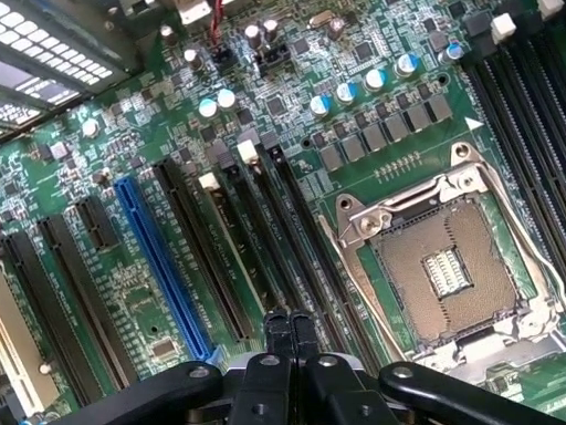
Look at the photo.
Query: Which is at less depth: the motherboard seen at x=266, y=156 or the spot at x=345, y=385? Answer in a sentence.
Result: The spot at x=345, y=385 is nearer.
Query: Which is at less depth: the spot at x=478, y=406 or the spot at x=281, y=185? Answer in a sentence.
Result: The spot at x=478, y=406 is nearer.
Query: What's the distance from my viewpoint to the spot at x=201, y=279 (centimeters)? Tell me briefly.
Result: Close to 20.3 cm.
